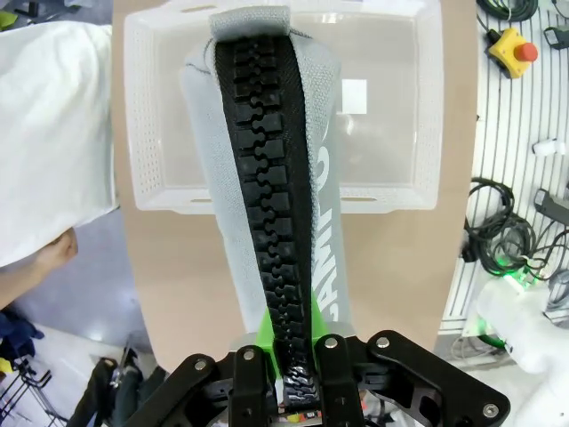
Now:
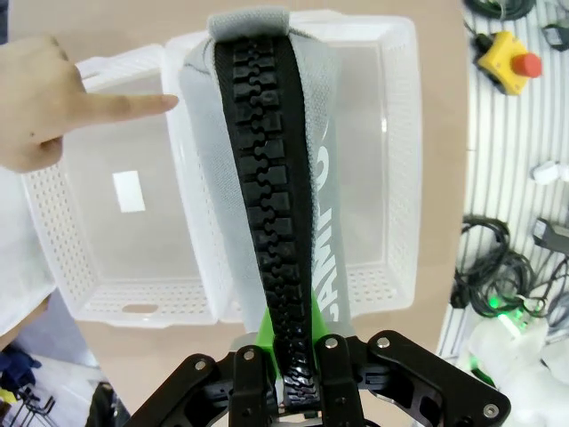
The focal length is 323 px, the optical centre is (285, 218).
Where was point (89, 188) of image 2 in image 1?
[175, 102]
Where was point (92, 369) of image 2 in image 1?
[96, 343]
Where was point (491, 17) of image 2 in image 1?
[501, 18]
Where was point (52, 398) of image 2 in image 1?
[49, 372]
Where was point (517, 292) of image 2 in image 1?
[522, 253]
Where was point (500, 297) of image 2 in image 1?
[506, 256]
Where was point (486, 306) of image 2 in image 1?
[494, 263]
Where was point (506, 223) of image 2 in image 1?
[510, 189]
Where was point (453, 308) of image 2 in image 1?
[465, 262]
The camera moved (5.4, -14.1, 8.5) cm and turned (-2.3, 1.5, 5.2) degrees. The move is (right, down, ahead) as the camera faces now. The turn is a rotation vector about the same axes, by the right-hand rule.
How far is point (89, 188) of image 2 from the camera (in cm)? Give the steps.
Match in image 1: (175, 102)
Lens distortion: too large to triangulate
Estimated depth ≈ 36.1 cm
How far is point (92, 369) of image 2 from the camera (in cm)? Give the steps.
Match in image 1: (96, 343)
Lens distortion: too large to triangulate
Estimated depth ≈ 182.6 cm
